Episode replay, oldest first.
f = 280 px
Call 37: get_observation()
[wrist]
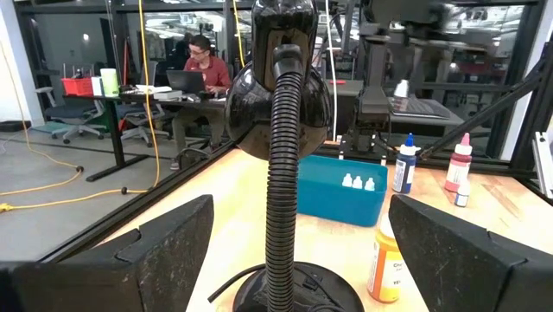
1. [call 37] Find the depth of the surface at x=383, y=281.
About 30 cm
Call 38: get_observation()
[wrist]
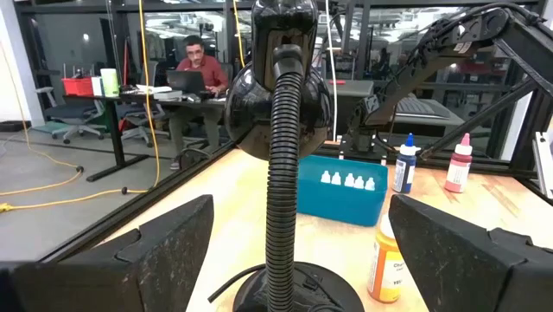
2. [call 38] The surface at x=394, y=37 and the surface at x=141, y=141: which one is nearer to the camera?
The surface at x=394, y=37
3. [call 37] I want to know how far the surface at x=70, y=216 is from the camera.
About 195 cm
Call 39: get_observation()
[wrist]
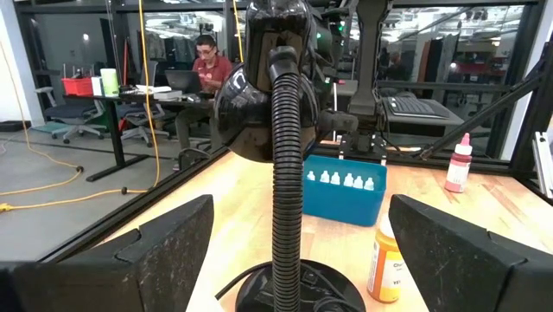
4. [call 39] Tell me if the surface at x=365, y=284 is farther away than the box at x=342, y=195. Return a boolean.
False
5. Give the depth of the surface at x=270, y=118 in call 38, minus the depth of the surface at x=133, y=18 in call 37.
-316 cm
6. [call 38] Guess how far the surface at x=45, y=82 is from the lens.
About 395 cm
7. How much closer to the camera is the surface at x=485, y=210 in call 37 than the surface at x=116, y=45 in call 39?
292 cm
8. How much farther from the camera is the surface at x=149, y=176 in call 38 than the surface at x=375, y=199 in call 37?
228 cm
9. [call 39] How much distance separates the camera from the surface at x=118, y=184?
About 255 cm
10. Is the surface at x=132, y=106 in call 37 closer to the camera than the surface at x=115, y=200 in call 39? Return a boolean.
False
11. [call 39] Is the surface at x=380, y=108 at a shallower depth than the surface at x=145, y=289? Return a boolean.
False
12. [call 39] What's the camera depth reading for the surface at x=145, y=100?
About 213 cm
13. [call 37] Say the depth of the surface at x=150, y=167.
About 292 cm
